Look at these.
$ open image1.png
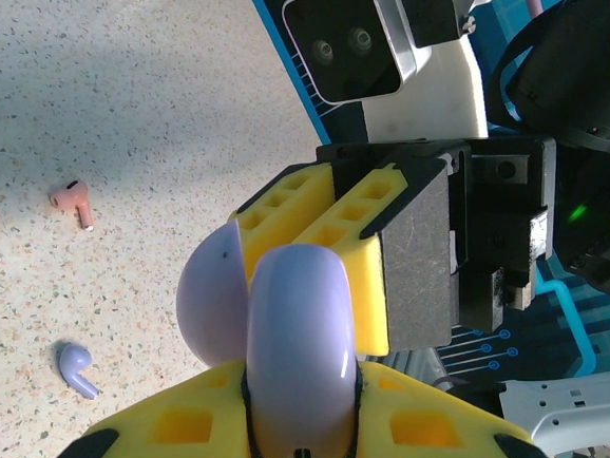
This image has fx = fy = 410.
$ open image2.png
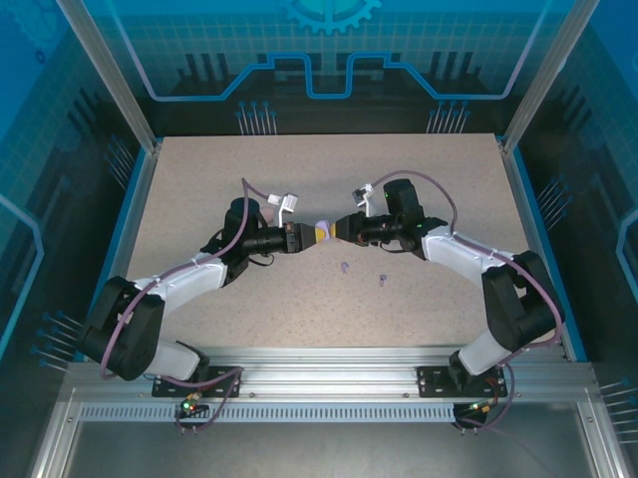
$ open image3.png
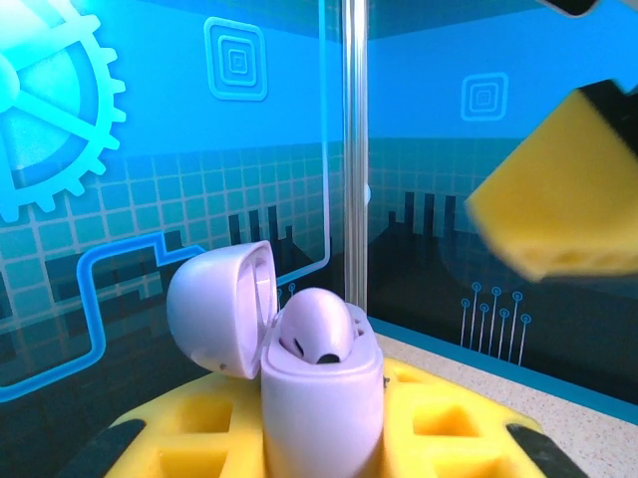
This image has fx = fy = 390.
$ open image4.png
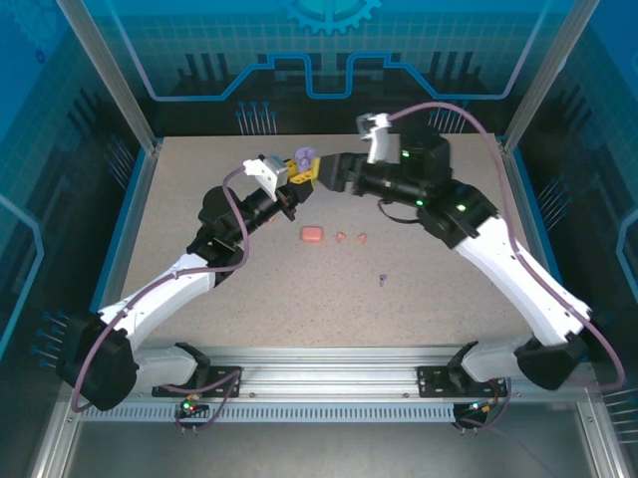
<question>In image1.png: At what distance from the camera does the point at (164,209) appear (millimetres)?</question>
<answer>325</answer>
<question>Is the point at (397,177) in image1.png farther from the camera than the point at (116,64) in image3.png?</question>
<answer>No.</answer>
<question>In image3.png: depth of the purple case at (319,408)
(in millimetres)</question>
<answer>61</answer>
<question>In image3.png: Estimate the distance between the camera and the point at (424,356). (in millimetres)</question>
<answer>745</answer>
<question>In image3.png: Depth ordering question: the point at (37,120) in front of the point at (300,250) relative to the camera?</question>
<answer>Yes.</answer>
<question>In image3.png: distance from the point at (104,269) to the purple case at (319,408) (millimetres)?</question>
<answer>521</answer>
